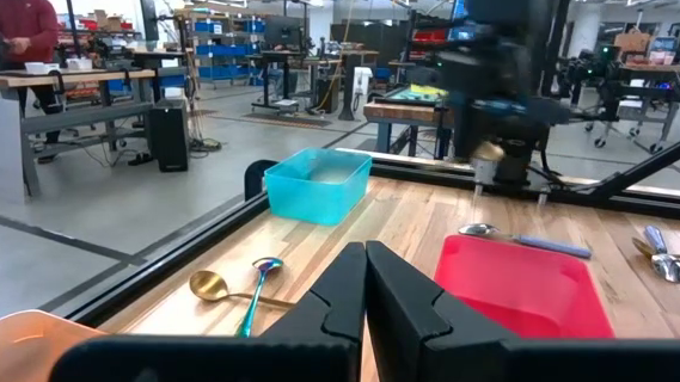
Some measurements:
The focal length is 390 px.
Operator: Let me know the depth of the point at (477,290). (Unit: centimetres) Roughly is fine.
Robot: It's 40 centimetres away.
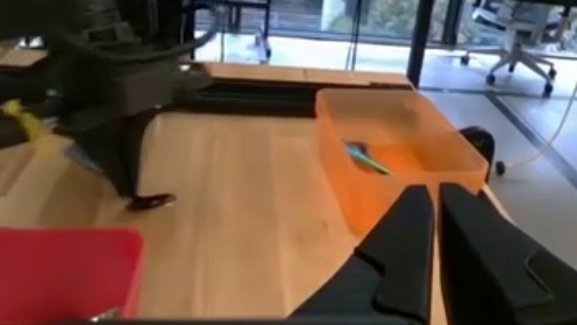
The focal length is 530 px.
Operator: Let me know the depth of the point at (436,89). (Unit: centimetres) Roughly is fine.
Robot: It's 323 centimetres away.
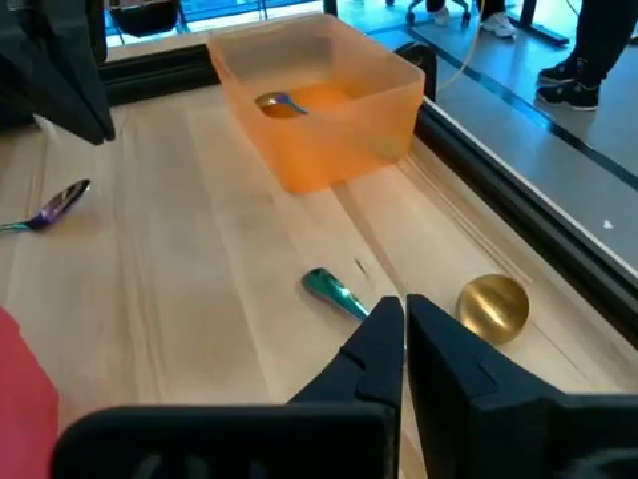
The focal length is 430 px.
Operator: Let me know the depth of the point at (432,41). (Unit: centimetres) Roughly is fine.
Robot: It's 278 centimetres away.
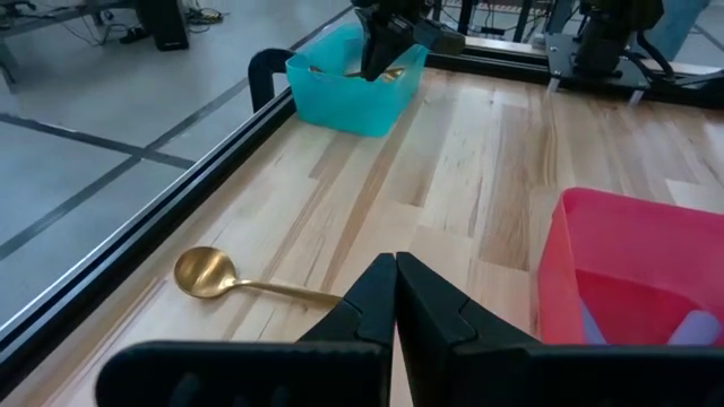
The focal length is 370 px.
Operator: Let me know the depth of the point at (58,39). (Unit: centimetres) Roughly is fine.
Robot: It's 318 centimetres away.
